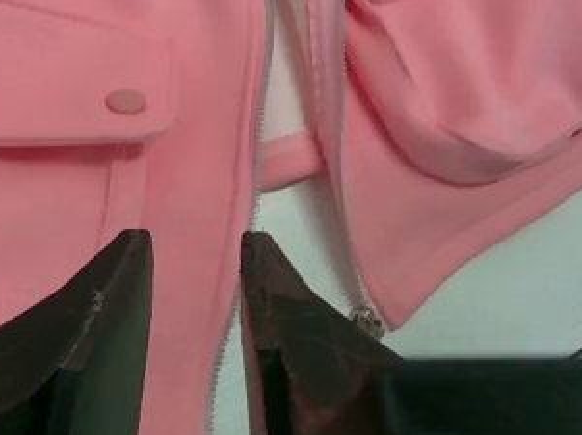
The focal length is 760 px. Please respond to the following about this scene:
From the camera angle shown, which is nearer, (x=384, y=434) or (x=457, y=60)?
(x=384, y=434)

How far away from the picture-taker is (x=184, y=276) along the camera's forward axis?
318 millimetres

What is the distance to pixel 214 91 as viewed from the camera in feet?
1.113

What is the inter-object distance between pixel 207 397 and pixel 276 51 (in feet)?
0.535

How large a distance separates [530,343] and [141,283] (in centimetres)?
29.6

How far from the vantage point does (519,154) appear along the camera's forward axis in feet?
1.226

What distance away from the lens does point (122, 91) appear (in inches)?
11.83

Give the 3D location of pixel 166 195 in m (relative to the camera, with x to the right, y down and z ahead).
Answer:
(-0.054, -0.010, 0.320)

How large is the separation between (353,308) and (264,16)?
142 millimetres

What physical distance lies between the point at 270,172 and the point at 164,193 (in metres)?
0.051

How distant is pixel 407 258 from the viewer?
0.370m

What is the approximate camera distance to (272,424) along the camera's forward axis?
0.272ft

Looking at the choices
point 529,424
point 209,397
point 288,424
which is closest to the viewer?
point 529,424

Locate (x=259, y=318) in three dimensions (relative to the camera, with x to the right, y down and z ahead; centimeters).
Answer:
(-0.4, 1.3, 10.0)

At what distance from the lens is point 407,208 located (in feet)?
1.227

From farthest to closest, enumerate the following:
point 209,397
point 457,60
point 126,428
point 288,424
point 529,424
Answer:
1. point 457,60
2. point 209,397
3. point 126,428
4. point 288,424
5. point 529,424

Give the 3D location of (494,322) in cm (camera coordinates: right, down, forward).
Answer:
(9.9, 5.1, 38.6)

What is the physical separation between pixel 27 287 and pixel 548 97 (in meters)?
0.284

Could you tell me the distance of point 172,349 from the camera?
1.020 feet

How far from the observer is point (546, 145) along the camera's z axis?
15.30 inches

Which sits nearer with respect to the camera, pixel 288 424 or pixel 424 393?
pixel 424 393

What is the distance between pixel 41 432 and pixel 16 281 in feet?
0.754

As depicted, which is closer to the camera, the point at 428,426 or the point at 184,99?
the point at 428,426
